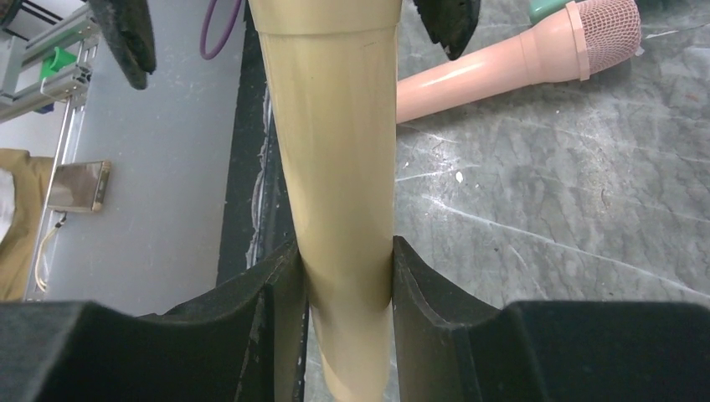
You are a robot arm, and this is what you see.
The distance from the camera to the surface at (246,115) exceeds that to the surface at (516,215) by 15 centimeters.
The camera's distance to the surface at (381,122) is greater than its distance to the surface at (187,338) by 5 centimeters.
The distance between the lens and the surface at (372,240) is 11 centimeters.
In camera coordinates, the surface at (537,232) has a depth of 25 centimeters.
Along the camera's viewing axis, the surface at (82,234) is 54 centimeters out.
The surface at (246,115) and the surface at (537,232) are 32 centimeters apart.
